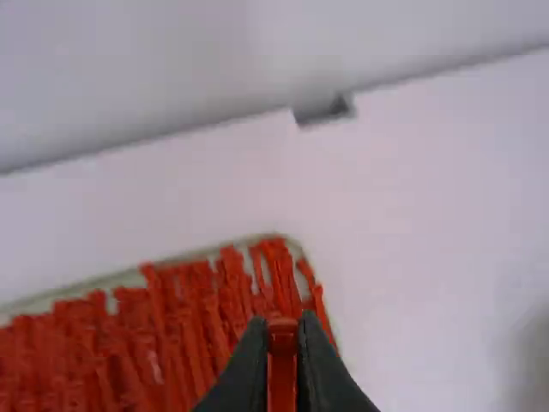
**Would you say the spot at pixel column 237, row 76 sits under 20 centimeters away from the camera?**
no

**Please compute the straight-line distance between the spot at pixel column 393, row 372 and the spot at pixel column 310, row 212. In centimeters, please. Reply in plain English.**
The 3D distance between the spot at pixel column 393, row 372 and the spot at pixel column 310, row 212 comes to 14.2 centimeters.

**Report the point-to-point distance between the spot at pixel column 223, row 147 and the spot at pixel column 237, row 76. In centimeters, please. Reply in plain English.**
The estimated distance from the spot at pixel column 237, row 76 to the spot at pixel column 223, row 147 is 7.0 centimeters.

